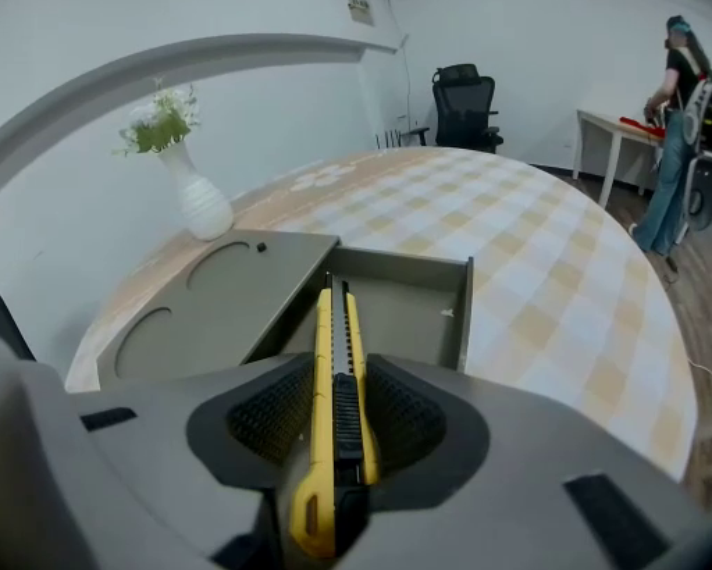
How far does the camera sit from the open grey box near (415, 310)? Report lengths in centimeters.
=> about 15.9 cm
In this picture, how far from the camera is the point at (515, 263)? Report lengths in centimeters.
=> about 16.8 cm
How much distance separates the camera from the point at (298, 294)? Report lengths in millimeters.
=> about 146 mm
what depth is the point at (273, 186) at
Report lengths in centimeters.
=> about 53.1 cm
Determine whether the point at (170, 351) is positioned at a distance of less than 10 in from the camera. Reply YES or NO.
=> YES
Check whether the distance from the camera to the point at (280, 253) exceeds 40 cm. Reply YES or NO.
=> NO
